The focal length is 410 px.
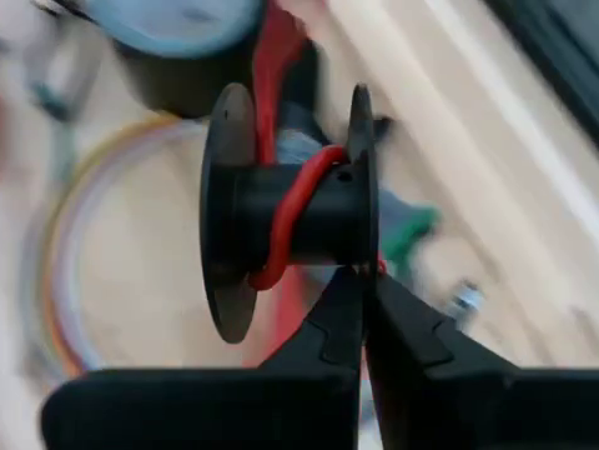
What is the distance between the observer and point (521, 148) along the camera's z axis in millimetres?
321

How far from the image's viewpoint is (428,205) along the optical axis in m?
0.301

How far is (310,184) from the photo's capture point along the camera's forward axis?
0.111 metres

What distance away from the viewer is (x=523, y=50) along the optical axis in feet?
1.151

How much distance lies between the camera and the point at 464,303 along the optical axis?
257 mm

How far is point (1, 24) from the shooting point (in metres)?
0.330

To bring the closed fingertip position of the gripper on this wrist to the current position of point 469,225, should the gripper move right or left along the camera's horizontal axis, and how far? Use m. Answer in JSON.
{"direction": "right", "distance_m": 0.112}

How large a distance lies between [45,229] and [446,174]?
289 millimetres

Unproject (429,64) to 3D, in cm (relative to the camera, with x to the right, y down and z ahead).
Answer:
(11.3, -13.9, 34.3)

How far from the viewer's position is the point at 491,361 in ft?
0.194

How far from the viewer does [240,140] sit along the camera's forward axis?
4.80 inches

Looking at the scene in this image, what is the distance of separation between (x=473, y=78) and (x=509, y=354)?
228 millimetres

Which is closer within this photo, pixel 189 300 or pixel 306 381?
pixel 306 381

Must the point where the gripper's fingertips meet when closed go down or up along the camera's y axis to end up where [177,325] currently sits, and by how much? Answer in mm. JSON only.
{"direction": "down", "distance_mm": 47}

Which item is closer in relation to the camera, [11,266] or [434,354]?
[434,354]

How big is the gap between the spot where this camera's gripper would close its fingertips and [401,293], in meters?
0.024

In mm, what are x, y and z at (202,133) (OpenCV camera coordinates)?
(-73, -69, 309)

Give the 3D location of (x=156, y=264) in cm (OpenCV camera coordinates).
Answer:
(-9.5, 2.6, 27.6)

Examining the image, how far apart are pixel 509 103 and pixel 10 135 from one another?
0.392m

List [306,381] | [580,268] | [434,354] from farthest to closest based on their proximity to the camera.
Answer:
[580,268] → [434,354] → [306,381]

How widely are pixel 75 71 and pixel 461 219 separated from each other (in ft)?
1.039

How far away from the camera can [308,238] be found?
11.1 centimetres

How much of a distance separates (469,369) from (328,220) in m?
0.060

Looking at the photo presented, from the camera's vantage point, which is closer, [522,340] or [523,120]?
[522,340]

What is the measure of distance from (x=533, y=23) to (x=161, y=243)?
1.194 ft

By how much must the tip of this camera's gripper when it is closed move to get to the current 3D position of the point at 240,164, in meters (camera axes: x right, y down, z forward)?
(-0.034, -0.036, 0.012)

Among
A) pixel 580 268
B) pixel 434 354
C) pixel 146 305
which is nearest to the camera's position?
pixel 434 354
